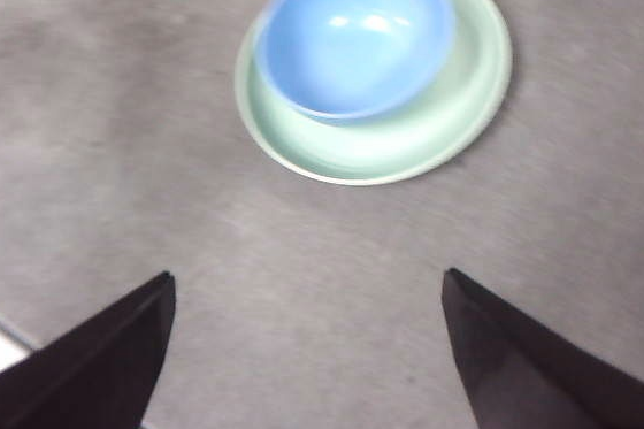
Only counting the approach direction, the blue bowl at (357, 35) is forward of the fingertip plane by 0.34 m.
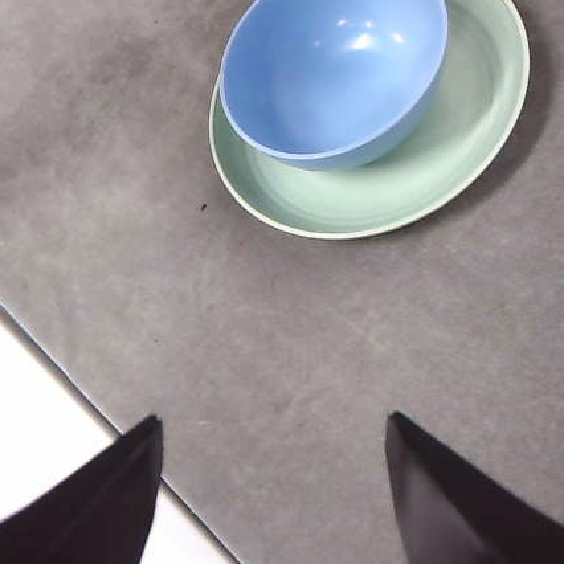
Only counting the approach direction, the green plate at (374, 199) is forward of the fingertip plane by 0.26 m.
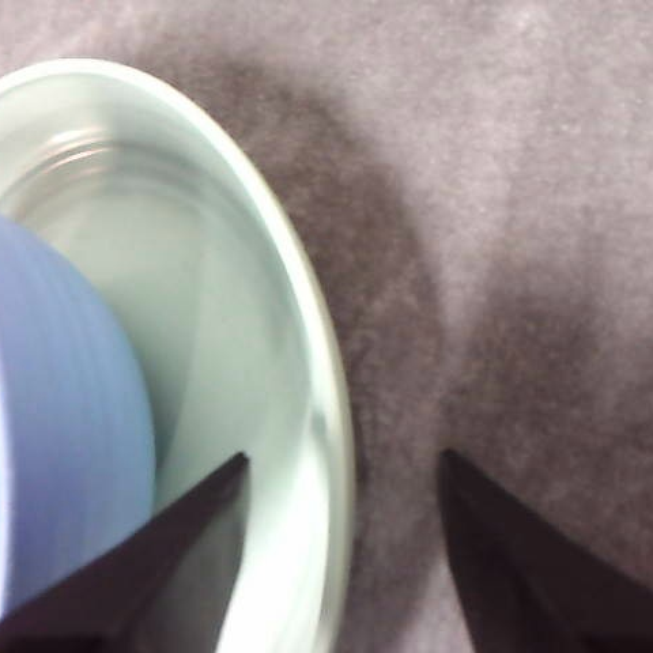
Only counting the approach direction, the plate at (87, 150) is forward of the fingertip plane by 0.08 m.
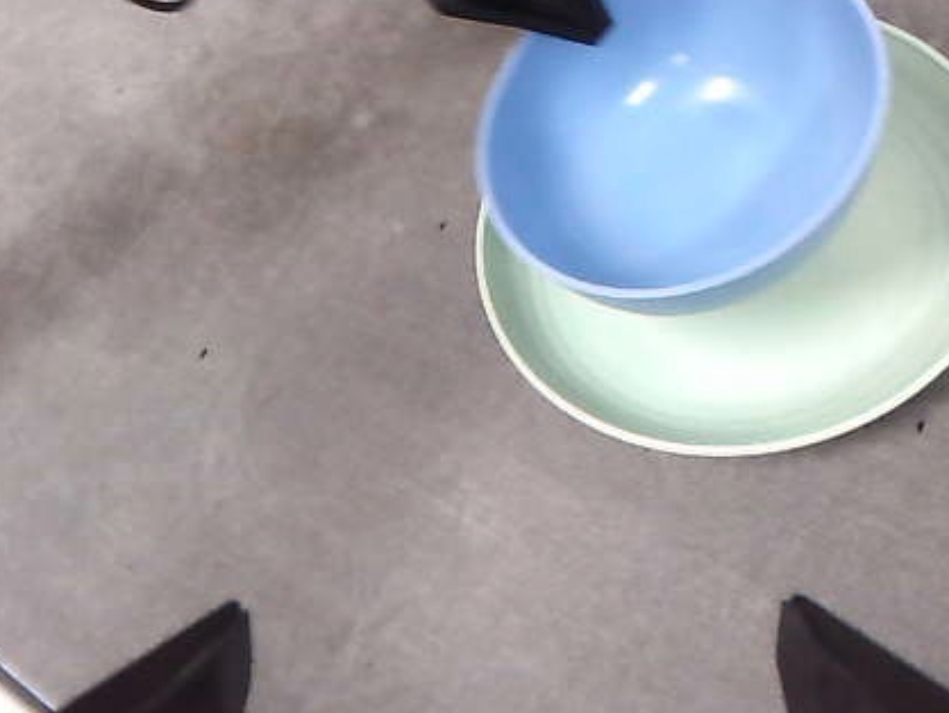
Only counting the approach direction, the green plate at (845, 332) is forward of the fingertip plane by 0.26 m.
